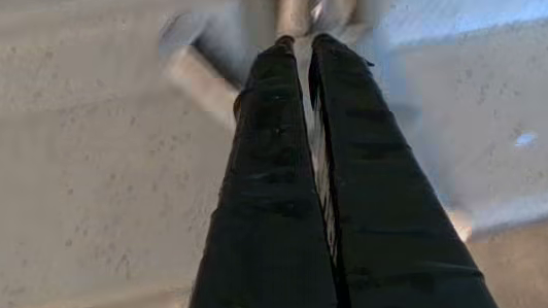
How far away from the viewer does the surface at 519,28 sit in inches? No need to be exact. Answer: approximately 11 inches
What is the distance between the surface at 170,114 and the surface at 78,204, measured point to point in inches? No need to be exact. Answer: approximately 2 inches
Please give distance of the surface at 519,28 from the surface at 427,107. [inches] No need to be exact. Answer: approximately 2 inches
